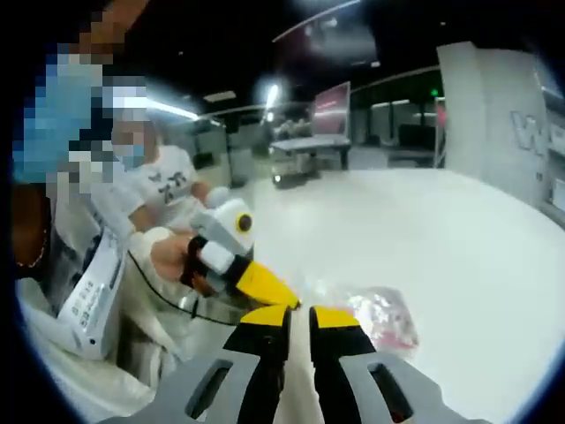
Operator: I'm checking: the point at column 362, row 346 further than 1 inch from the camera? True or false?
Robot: True.
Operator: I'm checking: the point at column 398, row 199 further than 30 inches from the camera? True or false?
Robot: False.
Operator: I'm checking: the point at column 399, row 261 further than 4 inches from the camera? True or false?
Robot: True.
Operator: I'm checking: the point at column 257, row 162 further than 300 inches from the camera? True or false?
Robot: False.
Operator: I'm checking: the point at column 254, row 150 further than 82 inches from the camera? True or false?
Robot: True.
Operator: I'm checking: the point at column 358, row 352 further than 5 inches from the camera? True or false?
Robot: False.
